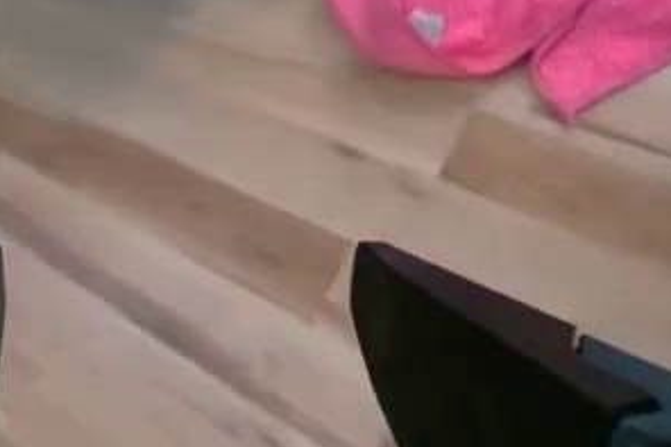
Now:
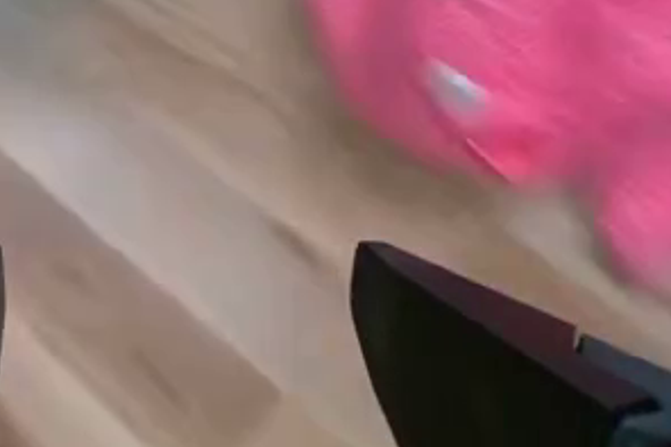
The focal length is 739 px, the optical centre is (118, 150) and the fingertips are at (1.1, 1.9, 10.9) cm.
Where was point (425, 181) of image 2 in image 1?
[426, 92]
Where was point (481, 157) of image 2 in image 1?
[455, 63]
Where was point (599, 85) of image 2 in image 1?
[514, 4]
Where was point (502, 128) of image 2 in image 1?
[463, 43]
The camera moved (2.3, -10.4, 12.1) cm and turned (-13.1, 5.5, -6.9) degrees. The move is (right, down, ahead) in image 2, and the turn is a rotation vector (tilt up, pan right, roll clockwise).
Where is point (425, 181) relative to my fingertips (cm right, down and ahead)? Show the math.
Match in image 1: (426, 92)
Lens distortion: small
Without the rotation = (426, 92) rotated by (13.1, -5.5, 6.9) degrees = (371, -44)
Disparity in y = -44 - 181 = -225 px
Pixels from centre = -44 - 150 = -194 px
Depth = (focal length · move down - pixels from centre · move ahead) / disparity = (739 · (-10.4) - (-194) · 12.1) / (-225) = (-7685.6 - (-2347.4)) / (-225) = -5338.2 / (-225) = 23.7 cm
Right of the camera = (x - centre x) · depth / focal length = (425 - 118) · 23.7 / 739 = 9.8 cm
Down from the camera = (y - centre y) · depth / focal length = (181 - 150) · 23.7 / 739 = 1.0 cm
From the fingertips = (right, down, depth) - fingertips = (9.8, 1.0, 23.7) - (1.1, 1.9, 10.9) = (8.7, -0.9, 12.8) cm
Is that point where the fingertips would close? no
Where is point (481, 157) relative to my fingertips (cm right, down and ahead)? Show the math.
Match in image 1: (455, 63)
Lens distortion: small
Without the rotation = (455, 63) rotated by (13.1, -5.5, 6.9) degrees = (404, -70)
Disparity in y = -70 - 157 = -227 px
Pixels from centre = -70 - 150 = -220 px
Depth = (focal length · move down - pixels from centre · move ahead) / disparity = (739 · (-10.4) - (-220) · 12.1) / (-227) = (-7685.6 - (-2662)) / (-227) = -5023.6 / (-227) = 22.1 cm
Right of the camera = (x - centre x) · depth / focal length = (481 - 118) · 22.1 / 739 = 10.9 cm
Down from the camera = (y - centre y) · depth / focal length = (157 - 150) · 22.1 / 739 = 0.2 cm
From the fingertips = (right, down, depth) - fingertips = (10.9, 0.2, 22.1) - (1.1, 1.9, 10.9) = (9.8, -1.7, 11.2) cm
Is that point where the fingertips would close? no
